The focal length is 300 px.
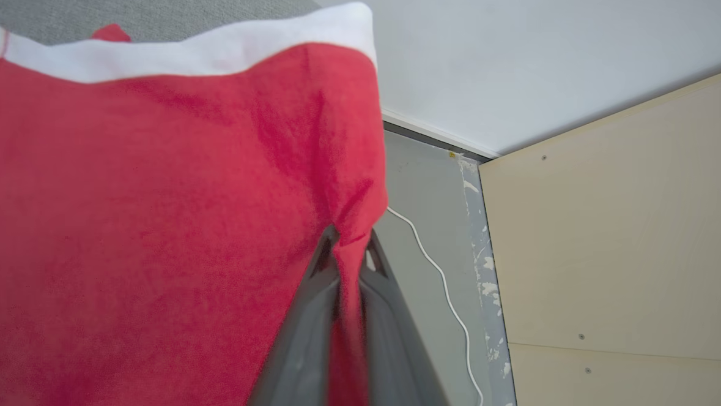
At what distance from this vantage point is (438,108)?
2.230ft

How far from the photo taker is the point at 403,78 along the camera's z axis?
0.603m

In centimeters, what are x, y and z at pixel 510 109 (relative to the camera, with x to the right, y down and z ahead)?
(33.7, -20.9, 68.1)

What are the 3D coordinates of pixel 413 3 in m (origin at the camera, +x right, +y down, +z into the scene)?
(0.080, -0.300, 0.466)

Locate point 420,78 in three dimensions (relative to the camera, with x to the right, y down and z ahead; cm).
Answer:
(11.8, -24.4, 60.6)

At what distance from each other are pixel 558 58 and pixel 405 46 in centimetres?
28.3

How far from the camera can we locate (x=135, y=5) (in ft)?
0.674

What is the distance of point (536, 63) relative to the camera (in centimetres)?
56.8

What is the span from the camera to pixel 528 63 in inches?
22.36

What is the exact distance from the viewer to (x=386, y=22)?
0.494 meters

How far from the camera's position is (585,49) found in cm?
53.8

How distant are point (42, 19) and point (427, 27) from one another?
483mm

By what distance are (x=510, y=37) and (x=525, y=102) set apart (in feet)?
0.601

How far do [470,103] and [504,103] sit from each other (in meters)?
0.073

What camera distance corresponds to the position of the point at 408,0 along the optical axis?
1.510 feet

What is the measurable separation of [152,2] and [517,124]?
73.2 cm

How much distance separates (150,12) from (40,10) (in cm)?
6.2

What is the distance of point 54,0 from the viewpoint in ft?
0.573
